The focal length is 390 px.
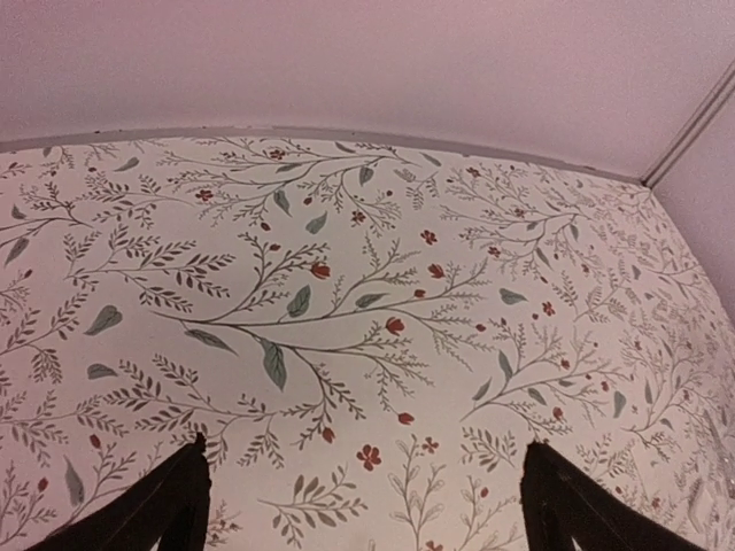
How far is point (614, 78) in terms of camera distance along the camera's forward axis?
1.493ft

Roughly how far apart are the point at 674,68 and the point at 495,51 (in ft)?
1.219

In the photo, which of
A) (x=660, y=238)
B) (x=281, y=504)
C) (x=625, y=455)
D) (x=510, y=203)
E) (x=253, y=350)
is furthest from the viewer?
(x=660, y=238)

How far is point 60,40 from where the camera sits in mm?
252

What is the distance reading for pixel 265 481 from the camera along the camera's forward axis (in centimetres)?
21.4

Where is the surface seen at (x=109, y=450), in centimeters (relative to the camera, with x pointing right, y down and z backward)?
(-16.0, 11.3, -19.2)

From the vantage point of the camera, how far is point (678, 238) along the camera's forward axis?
57.7cm

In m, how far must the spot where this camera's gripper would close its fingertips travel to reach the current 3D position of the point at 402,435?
0.176

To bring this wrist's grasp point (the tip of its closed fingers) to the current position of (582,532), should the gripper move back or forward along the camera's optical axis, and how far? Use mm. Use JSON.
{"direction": "back", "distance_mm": 34}

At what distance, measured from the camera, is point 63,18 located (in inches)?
9.33

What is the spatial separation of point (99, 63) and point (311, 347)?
343 millimetres

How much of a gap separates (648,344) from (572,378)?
0.517ft

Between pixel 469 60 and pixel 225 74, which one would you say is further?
pixel 469 60

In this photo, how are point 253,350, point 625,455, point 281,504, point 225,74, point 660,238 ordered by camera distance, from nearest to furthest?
point 281,504, point 253,350, point 625,455, point 225,74, point 660,238

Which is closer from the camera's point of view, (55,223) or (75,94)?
(55,223)

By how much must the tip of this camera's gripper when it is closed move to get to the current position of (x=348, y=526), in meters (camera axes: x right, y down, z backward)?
(-0.010, 0.109, -0.116)

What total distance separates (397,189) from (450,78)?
159 mm

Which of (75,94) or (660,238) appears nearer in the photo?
(75,94)

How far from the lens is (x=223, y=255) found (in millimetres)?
299

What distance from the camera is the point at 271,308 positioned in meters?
0.284

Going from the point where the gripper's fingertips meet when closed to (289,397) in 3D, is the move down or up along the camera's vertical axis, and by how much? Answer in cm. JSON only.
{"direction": "down", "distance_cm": 3.3}

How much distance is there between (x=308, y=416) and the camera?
0.808 feet

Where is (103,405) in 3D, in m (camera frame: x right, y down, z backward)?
(-0.170, 0.088, -0.207)

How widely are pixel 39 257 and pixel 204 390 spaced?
184 mm

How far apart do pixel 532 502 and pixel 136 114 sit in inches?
17.90

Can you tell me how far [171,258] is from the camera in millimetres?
283

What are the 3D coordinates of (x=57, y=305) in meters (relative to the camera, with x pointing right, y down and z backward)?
(-0.229, 0.027, -0.231)
